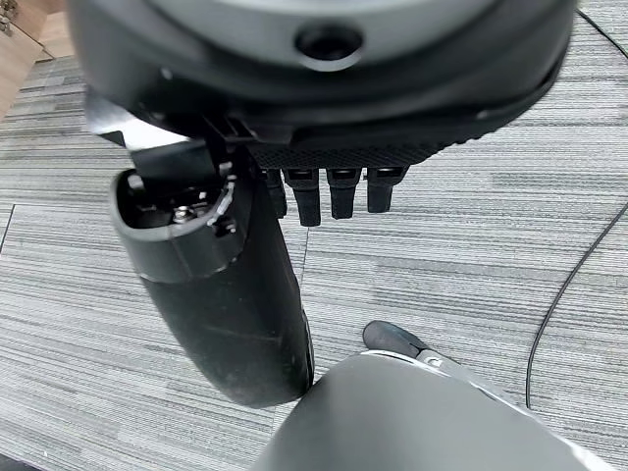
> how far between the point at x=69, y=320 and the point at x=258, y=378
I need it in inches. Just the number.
33.5
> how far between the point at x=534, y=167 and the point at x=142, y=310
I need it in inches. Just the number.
33.3
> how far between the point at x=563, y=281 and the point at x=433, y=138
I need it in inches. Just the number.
24.0
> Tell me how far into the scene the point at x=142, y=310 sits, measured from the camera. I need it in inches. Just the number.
25.9
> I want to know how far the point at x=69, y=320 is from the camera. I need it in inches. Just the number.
27.8
